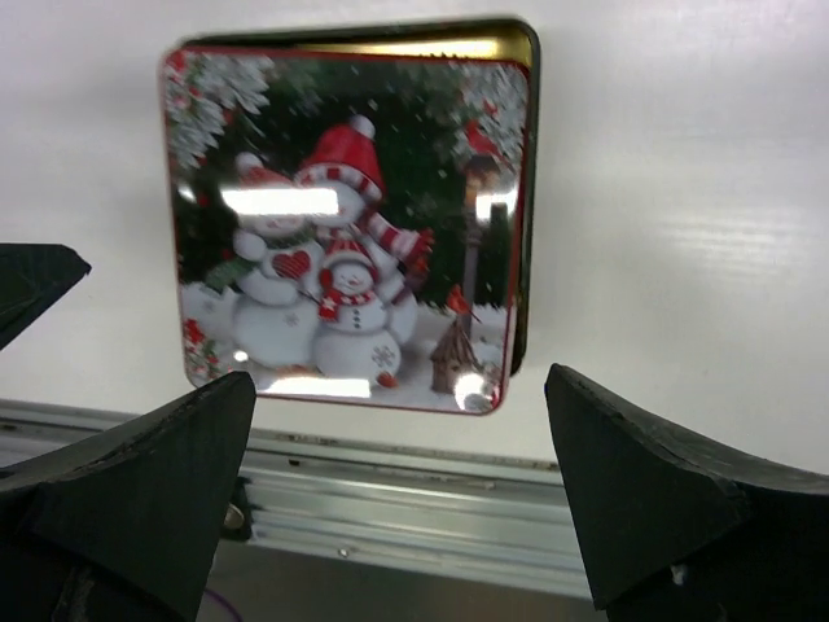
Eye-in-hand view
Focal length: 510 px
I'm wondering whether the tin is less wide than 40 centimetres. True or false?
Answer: true
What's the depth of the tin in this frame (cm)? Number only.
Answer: 22.8
